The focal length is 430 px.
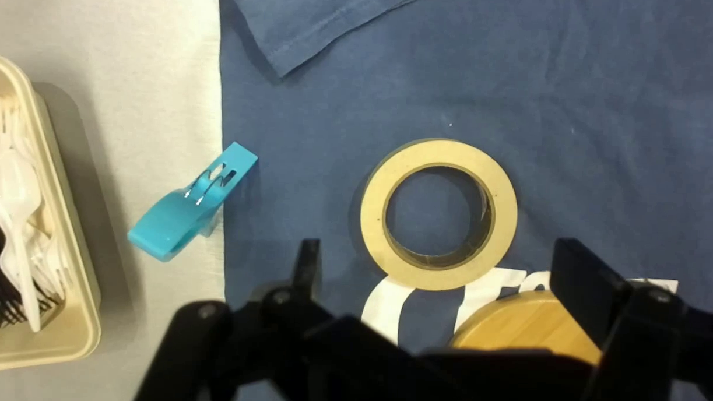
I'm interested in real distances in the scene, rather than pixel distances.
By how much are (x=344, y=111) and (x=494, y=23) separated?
0.121 m

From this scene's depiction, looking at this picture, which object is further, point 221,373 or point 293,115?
point 293,115

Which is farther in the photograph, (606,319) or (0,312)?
(0,312)

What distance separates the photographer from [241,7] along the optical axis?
0.933 ft

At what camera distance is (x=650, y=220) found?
33.5 centimetres

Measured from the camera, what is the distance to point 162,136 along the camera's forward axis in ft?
1.070

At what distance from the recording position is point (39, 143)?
0.933 ft

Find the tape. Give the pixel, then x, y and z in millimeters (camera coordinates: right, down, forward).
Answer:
(375, 214), at (14, 10, 319)

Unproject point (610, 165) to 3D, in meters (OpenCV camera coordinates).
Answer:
(0.192, -0.026, 0.325)

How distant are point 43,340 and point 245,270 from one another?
16.8cm

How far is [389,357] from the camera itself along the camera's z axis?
86 mm

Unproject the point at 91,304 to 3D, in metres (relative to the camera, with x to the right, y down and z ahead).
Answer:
(-0.198, 0.078, 0.317)

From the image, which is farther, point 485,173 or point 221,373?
point 485,173

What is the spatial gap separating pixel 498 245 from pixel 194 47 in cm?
26.7

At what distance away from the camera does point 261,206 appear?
0.336 meters

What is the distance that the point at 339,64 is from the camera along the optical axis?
0.308m

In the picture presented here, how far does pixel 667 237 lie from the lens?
1.112 feet

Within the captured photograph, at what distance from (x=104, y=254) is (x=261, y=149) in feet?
0.529
